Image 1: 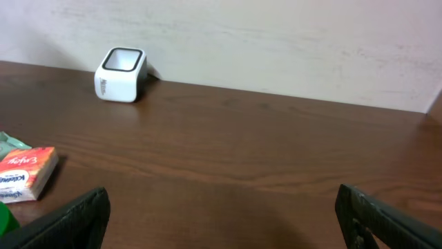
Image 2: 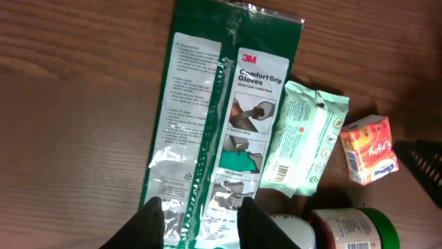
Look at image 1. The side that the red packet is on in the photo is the left.
